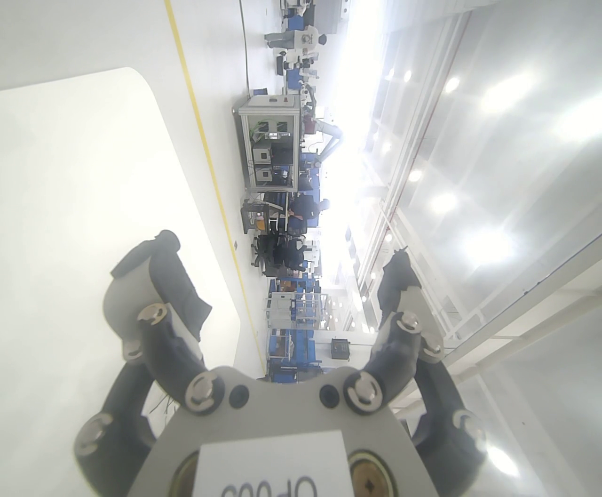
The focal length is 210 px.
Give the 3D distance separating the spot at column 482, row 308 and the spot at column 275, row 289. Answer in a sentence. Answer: As the crow flies, the spot at column 482, row 308 to the spot at column 275, row 289 is 4.67 m.
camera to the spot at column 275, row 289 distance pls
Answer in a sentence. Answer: The estimated depth of the spot at column 275, row 289 from the camera is 6.23 m.
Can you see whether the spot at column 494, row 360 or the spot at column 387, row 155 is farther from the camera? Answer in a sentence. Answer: Ranking the spot at column 494, row 360 and the spot at column 387, row 155 by depth, the farther comes out as the spot at column 387, row 155.
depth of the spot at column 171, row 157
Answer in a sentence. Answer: The distance from the camera to the spot at column 171, row 157 is 0.45 m.
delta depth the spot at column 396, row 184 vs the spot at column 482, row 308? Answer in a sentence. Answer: Seen from the camera, the spot at column 396, row 184 lies further off than the spot at column 482, row 308 by about 2.18 m.
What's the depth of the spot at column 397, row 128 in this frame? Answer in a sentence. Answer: From the viewpoint of this photo, the spot at column 397, row 128 is 5.99 m away.
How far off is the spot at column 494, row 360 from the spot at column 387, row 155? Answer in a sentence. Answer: The spot at column 387, row 155 and the spot at column 494, row 360 sit about 5.58 m from each other.
